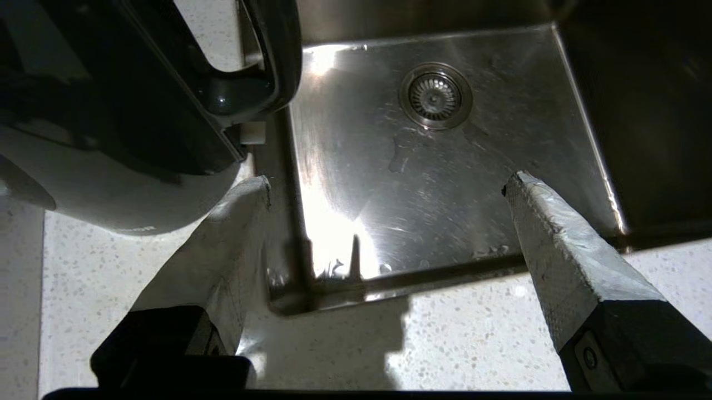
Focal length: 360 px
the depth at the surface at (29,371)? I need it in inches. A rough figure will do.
approx. 9 inches
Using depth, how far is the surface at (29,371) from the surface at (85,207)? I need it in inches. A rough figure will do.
approx. 5 inches
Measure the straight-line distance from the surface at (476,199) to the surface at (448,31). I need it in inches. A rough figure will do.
approx. 11 inches
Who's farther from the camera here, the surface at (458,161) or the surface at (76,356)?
the surface at (458,161)
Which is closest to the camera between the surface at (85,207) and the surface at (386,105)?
the surface at (85,207)
